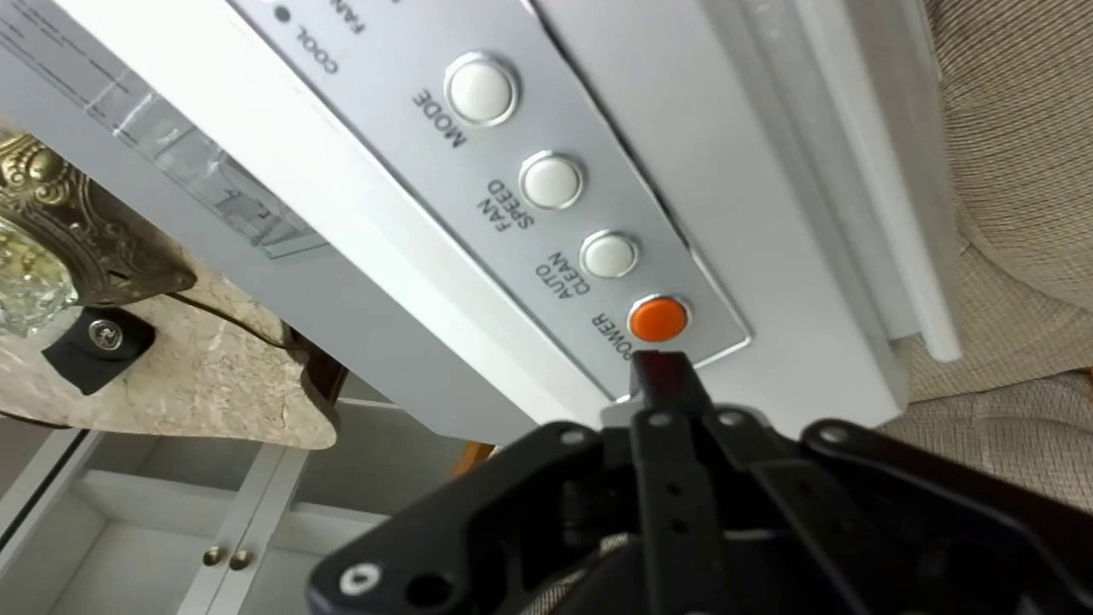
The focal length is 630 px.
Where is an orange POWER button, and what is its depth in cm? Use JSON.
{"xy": [657, 319], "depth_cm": 16.9}
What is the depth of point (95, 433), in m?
1.338
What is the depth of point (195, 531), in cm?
146.6
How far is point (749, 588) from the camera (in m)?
0.079
